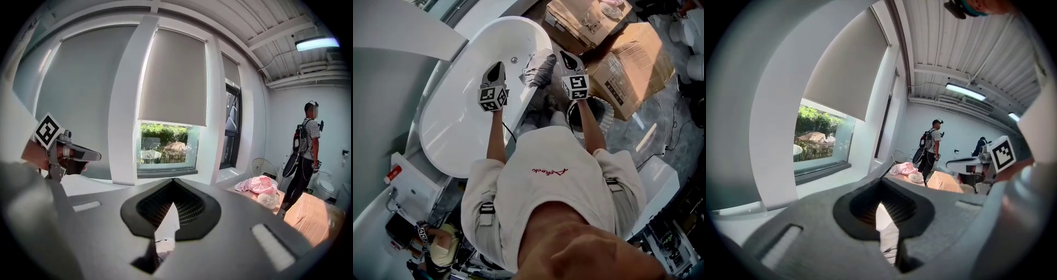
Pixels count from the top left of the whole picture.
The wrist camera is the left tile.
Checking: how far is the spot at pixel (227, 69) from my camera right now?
That's 104.0 centimeters.
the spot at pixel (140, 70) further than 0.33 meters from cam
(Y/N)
Y.
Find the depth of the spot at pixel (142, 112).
I'd say 74.8 centimeters.
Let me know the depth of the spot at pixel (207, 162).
I'd estimate 94.8 centimeters.
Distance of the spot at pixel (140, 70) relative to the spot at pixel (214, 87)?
81.0 centimeters
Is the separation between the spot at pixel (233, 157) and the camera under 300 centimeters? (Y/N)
Y.
